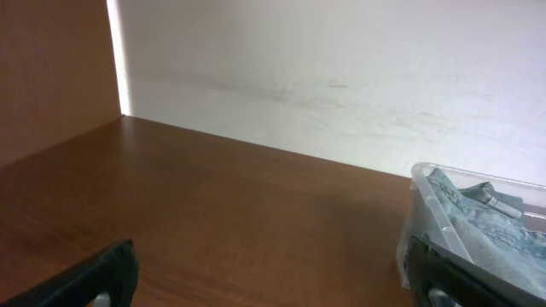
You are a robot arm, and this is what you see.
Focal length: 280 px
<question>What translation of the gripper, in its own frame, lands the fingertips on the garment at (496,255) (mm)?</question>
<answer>187mm right, 105mm down and 99mm forward</answer>
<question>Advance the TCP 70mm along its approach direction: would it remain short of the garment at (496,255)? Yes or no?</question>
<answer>Yes</answer>
